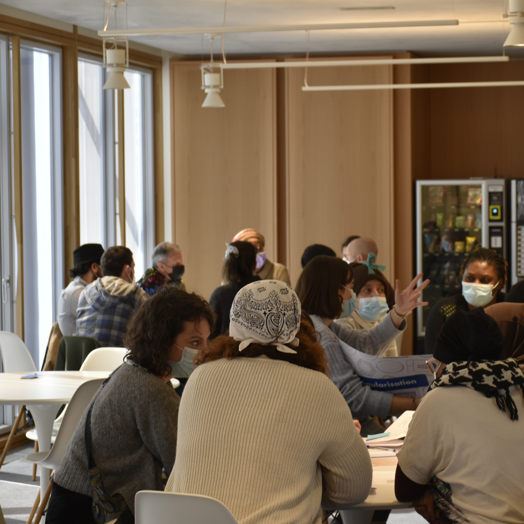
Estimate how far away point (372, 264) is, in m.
6.47
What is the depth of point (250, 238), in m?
9.78
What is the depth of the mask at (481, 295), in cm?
665.0
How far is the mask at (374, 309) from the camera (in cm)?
665.0
